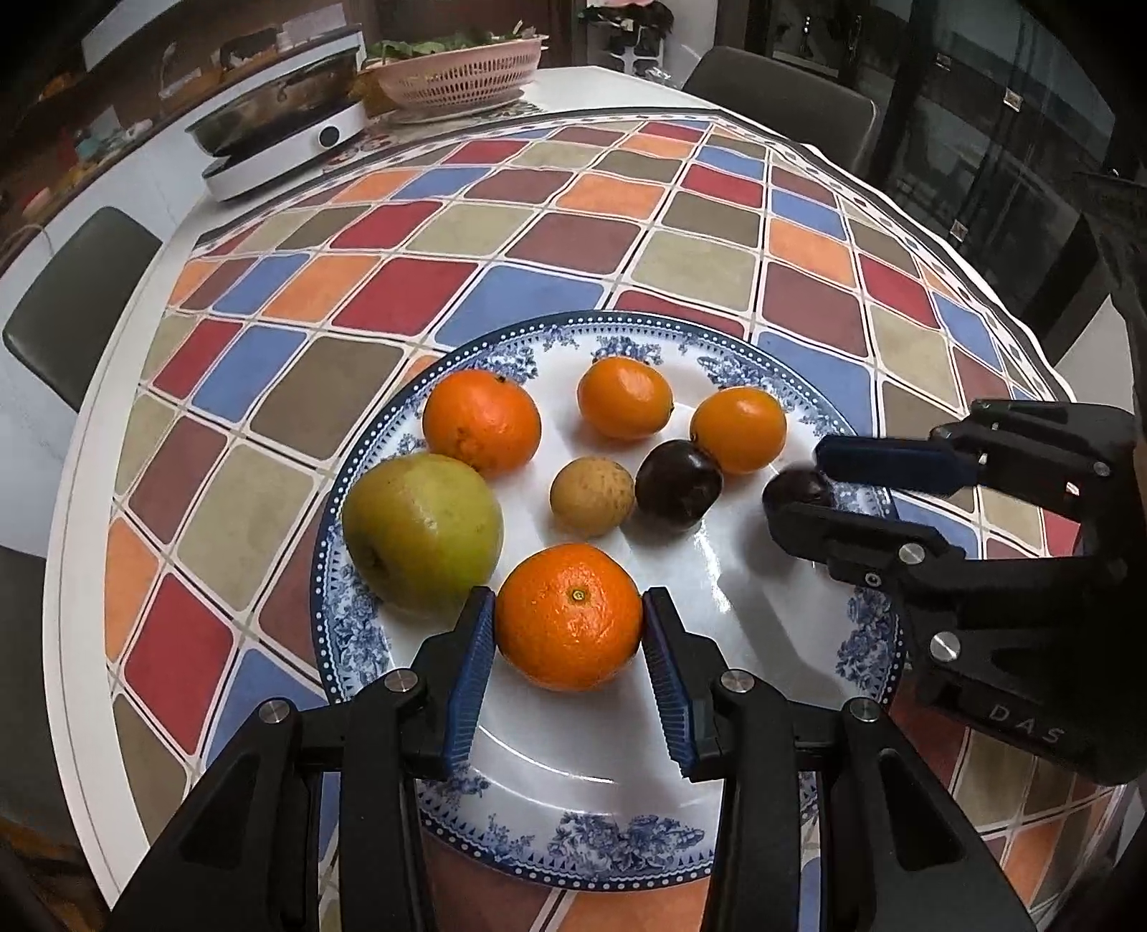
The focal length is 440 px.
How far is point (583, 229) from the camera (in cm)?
24.5
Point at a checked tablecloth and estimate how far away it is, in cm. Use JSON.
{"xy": [502, 237], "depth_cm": 24.3}
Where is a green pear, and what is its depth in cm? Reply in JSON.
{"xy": [421, 535], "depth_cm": 10.8}
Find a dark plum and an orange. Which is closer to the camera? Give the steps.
Dark plum: at (679, 479), depth ≈ 13.5 cm
Orange: at (570, 617), depth ≈ 9.9 cm
Comparison: 9.9 < 13.5
Answer: orange
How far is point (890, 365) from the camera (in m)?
0.194
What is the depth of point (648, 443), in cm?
16.5
